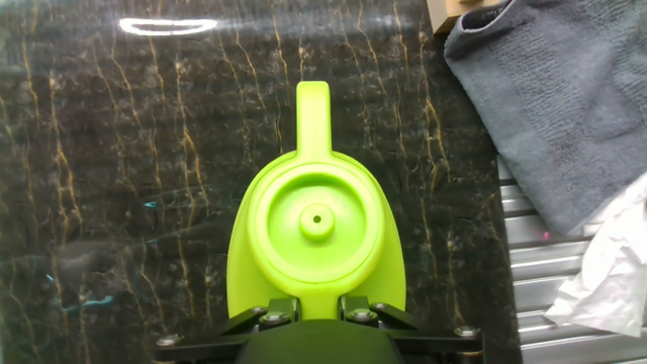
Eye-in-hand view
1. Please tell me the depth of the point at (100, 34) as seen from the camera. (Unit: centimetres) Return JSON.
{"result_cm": 54.3}
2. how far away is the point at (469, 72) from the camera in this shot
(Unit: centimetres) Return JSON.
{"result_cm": 55.1}
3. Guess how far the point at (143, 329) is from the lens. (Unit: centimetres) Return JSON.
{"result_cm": 54.3}
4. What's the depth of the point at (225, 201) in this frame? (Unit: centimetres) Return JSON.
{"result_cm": 54.8}
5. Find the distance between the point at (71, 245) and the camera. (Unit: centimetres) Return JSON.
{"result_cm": 53.9}
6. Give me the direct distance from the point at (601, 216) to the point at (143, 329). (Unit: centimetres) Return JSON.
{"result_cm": 57.1}
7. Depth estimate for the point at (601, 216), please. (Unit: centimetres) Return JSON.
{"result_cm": 56.6}
